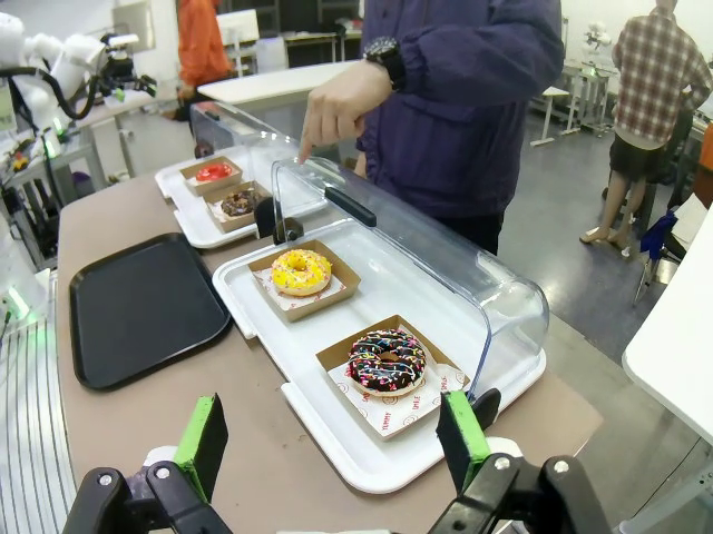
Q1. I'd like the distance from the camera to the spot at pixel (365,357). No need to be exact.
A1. 47 cm

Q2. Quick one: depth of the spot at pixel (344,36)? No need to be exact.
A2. 407 cm

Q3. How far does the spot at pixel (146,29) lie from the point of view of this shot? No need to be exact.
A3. 346 cm

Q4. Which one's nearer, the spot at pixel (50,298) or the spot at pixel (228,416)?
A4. the spot at pixel (228,416)

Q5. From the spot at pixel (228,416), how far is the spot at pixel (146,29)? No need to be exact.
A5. 474 cm

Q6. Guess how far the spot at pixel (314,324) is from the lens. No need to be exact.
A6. 57 cm

